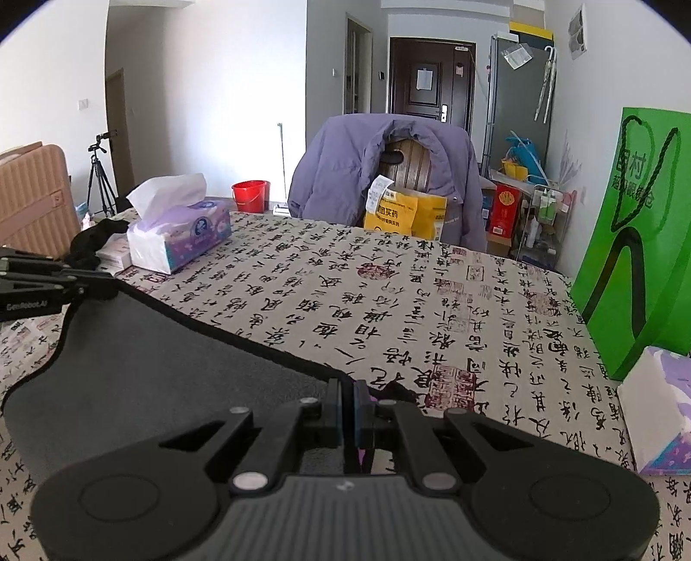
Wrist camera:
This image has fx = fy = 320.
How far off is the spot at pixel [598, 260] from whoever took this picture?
12 inches, roughly.
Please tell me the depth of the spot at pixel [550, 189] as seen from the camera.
Roughly 57 inches.
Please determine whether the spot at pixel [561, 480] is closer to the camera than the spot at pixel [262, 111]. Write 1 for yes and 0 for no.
1
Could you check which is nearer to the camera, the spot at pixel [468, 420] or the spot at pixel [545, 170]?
That's the spot at pixel [468, 420].
